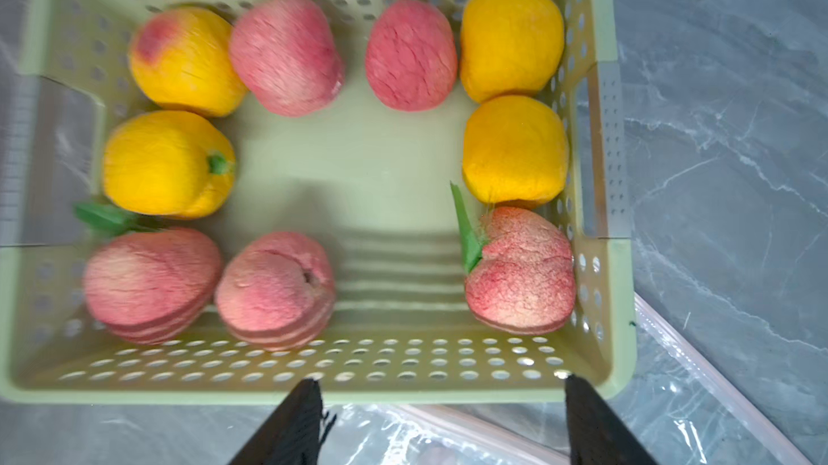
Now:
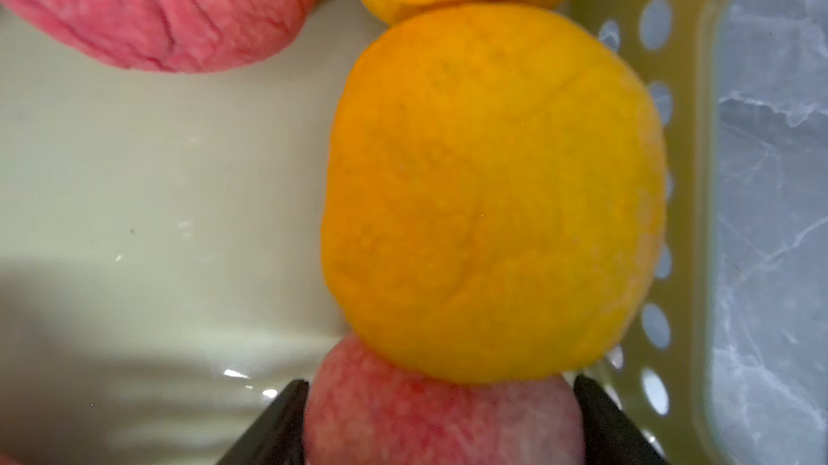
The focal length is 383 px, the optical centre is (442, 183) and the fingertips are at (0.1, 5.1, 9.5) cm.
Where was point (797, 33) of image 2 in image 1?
[646, 90]
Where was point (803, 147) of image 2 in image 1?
[658, 139]
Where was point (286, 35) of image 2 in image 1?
[442, 100]
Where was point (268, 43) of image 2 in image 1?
[438, 100]
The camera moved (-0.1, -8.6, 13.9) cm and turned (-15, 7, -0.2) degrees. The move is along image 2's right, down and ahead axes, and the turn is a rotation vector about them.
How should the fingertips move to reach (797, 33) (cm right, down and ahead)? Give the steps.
Same point in image 1: (646, 90)
Lens distortion: small
Corrected for the turn = (646, 90) rotated by (15, -7, 0.2) degrees = (607, -16)
Parallax in x = 607 - 797 = -190 px
Pixels from centre = 607 - 442 = 165 px
Depth = (focal length · move right - pixels from centre · move ahead) / parallax = (383 · (-0.1) - 165 · 13.9) / (-190) = (-38.3 - 2293.5) / (-190) = -2331.8 / (-190) = 12.3 cm
Right of the camera ≈ 11.5 cm
Down from the camera ≈ -4.5 cm
Offset = (right, down, depth) - fingertips = (11.5, -4.5, 12.3) - (0.1, 5.1, 9.5) = (11.4, -9.6, 2.8) cm
Would the fingertips close on that exact spot? no
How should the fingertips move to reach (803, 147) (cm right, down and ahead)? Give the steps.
Same point in image 1: (658, 139)
Lens distortion: small
Corrected for the turn = (658, 139) rotated by (15, -7, 0.2) degrees = (612, 38)
Parallax in x = 612 - 803 = -191 px
Pixels from centre = 612 - 442 = 170 px
Depth = (focal length · move right - pixels from centre · move ahead) / parallax = (383 · (-0.1) - 170 · 13.9) / (-191) = (-38.3 - 2363) / (-191) = -2401.3 / (-191) = 12.6 cm
Right of the camera = (x - centre x) · depth / focal length = (803 - 442) · 12.6 / 383 = 11.9 cm
Down from the camera = (y - centre y) · depth / focal length = (147 - 183) · 12.6 / 383 = -1.2 cm
Offset = (right, down, depth) - fingertips = (11.9, -1.2, 12.6) - (0.1, 5.1, 9.5) = (11.8, -6.3, 3.1) cm
Would the fingertips close on that exact spot? no
